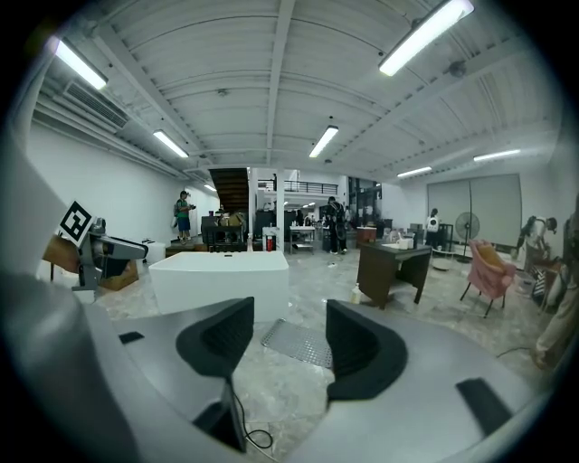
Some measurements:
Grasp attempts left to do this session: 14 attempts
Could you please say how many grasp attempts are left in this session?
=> 14 attempts
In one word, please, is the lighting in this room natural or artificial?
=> Artificial
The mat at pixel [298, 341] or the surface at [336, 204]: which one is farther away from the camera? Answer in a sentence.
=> In terms of distance to the camera, between the mat at pixel [298, 341] and the surface at [336, 204] the larger belongs to the surface at [336, 204].
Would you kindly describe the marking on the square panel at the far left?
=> A black-and-white fiducial marker pattern
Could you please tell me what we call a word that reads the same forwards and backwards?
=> A palindrome
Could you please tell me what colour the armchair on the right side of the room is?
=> The armchair is pink.
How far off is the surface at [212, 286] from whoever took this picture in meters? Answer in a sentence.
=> The z-distance from the camera to the surface at [212, 286] is 1.1 metres.
